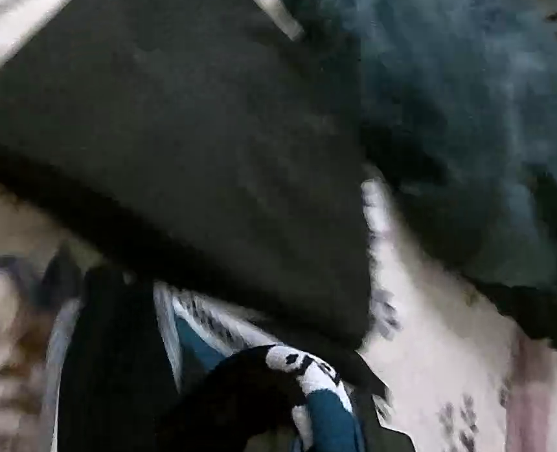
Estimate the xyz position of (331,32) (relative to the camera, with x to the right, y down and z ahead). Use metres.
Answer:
(0.053, -0.222, 0.407)

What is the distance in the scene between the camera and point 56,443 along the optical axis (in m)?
0.15

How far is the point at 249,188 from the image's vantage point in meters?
0.27

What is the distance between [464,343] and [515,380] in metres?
0.20

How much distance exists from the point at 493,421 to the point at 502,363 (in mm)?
122

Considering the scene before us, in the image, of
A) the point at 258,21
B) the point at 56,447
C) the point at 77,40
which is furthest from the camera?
the point at 258,21

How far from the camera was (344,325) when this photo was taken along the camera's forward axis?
291 millimetres

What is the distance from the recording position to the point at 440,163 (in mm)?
388

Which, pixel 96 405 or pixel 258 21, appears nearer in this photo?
pixel 96 405

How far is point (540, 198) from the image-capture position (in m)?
0.43

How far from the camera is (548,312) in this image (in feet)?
1.96

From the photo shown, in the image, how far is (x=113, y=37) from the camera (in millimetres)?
223

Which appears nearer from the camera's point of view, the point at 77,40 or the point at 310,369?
the point at 310,369

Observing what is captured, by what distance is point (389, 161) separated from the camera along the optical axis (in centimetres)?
40.3

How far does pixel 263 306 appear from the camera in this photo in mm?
253

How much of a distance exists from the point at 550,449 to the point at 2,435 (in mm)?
746

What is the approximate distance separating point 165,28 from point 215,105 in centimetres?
7.2

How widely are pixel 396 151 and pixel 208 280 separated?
25.7 cm

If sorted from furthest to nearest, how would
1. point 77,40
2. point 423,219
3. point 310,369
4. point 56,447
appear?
1. point 423,219
2. point 77,40
3. point 56,447
4. point 310,369

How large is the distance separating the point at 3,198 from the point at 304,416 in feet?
0.65

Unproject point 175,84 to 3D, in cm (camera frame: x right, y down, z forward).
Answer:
(-7.0, -9.8, 25.2)

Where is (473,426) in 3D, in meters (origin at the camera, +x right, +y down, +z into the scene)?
(0.271, 0.273, 0.451)

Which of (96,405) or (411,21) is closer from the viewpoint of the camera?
(96,405)
